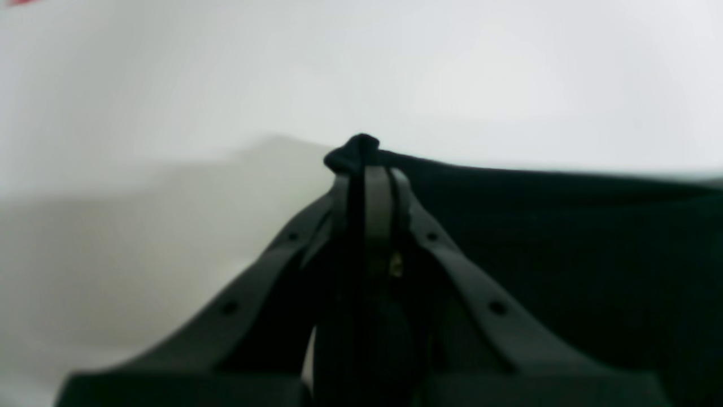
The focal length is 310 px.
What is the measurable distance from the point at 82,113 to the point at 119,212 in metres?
0.05

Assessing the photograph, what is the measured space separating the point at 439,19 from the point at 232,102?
0.10m

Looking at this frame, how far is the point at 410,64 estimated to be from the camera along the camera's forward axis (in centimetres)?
13.6

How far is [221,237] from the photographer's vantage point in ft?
0.45

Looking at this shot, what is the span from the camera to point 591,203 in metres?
0.14

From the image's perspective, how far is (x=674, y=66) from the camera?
5.65 inches

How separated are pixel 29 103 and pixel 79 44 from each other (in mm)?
34

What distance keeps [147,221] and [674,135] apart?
24.9 cm

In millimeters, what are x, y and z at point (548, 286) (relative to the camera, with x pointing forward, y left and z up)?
(142, -84, -37)

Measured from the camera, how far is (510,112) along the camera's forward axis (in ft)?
0.46

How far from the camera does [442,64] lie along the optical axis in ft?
0.45

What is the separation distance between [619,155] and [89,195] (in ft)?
0.80

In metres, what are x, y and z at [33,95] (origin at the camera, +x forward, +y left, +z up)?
(0.132, 0.147, 0.049)

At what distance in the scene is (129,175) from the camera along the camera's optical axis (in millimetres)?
135

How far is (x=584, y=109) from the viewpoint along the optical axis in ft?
0.46

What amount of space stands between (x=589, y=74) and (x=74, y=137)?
234 mm

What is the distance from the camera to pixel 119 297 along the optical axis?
137mm

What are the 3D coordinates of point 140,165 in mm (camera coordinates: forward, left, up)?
(135, 100, 18)
